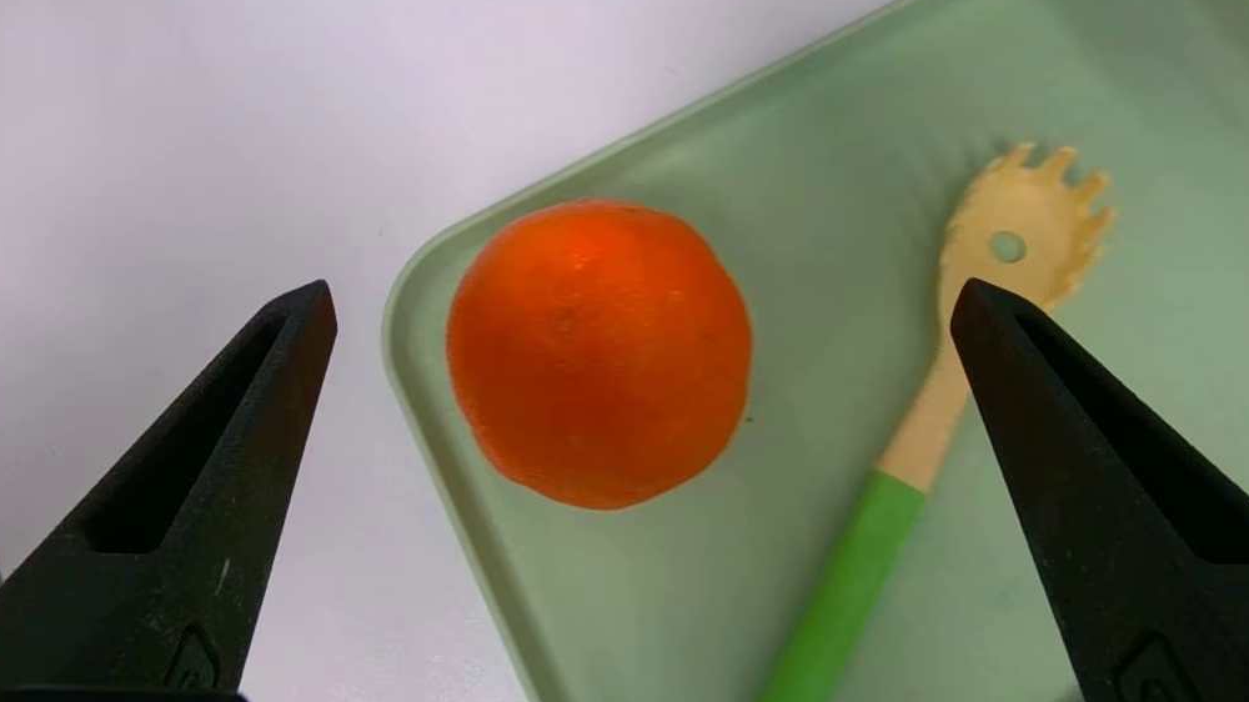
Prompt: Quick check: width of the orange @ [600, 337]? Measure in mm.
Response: 65 millimetres

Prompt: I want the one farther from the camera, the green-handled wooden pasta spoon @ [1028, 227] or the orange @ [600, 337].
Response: The green-handled wooden pasta spoon

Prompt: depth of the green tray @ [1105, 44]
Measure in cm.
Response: 24.0 centimetres

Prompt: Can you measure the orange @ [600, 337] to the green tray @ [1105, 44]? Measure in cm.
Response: 19.2 centimetres

